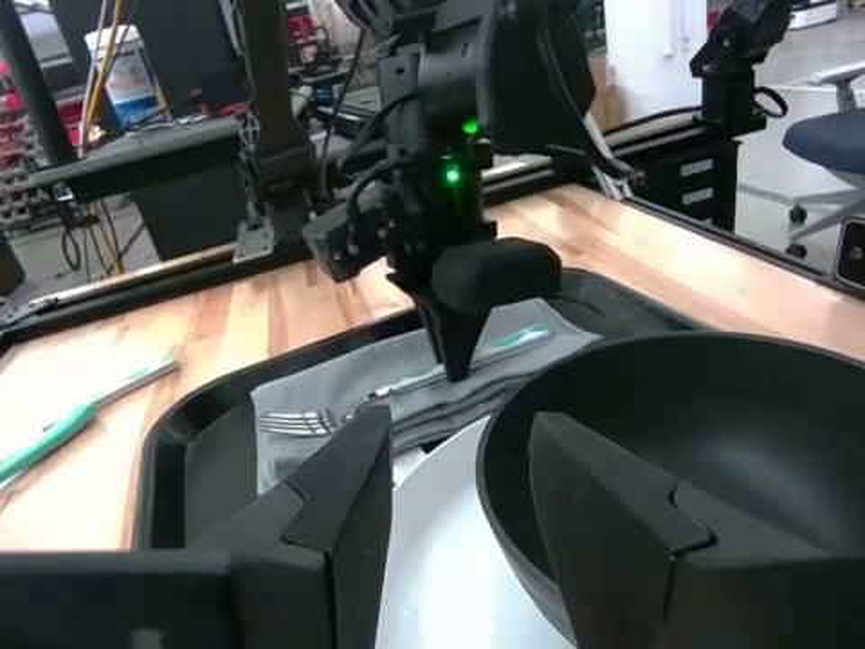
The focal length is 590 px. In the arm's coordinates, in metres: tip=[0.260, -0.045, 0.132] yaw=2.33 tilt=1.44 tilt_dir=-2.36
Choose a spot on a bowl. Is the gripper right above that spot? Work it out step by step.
Bowl: pixel (730, 449)
Going straight down, the gripper lands: below the image
Error right in the image ≈ 0.103 m
Error up in the image ≈ 0.107 m
Image right, in the arm's axes = (cos(yaw), sin(yaw)) = (cos(2.33), sin(2.33)) = (-0.688, 0.725)
Image up, in the arm's axes = (-sin(yaw), cos(yaw)) = (-0.725, -0.688)
Move = error right * image right + error up * image up = 0.103 * (-0.688, 0.725) + 0.107 * (-0.725, -0.688) = (-0.148, 0.001) m
New position = tip + move = (0.260, -0.045) + (-0.148, 0.001) = (0.112, -0.044) m
Distance to move = sqrt((-0.148)^2 + 0.001^2) = 0.148 m
Lined up (within 0.02 m)? 0.148 >= 0.02, so no
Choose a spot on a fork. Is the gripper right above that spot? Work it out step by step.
Fork: pixel (300, 420)
Going straight down, the gripper lands: below the image
Error right in the image ≈ -0.116 m
Error up in the image ≈ 0.225 m
Image right, in the arm's axes = (cos(yaw), sin(yaw)) = (cos(2.33), sin(2.33)) = (-0.688, 0.725)
Image up, in the arm's axes = (-sin(yaw), cos(yaw)) = (-0.725, -0.688)
Move = error right * image right + error up * image up = -0.116 * (-0.688, 0.725) + 0.225 * (-0.725, -0.688) = (-0.083, -0.239) m
New position = tip + move = (0.260, -0.045) + (-0.083, -0.239) = (0.177, -0.284) m
Distance to move = sqrt((-0.083)^2 + (-0.239)^2) = 0.253 m
Lined up (within 0.02 m)? 0.253 >= 0.02, so no
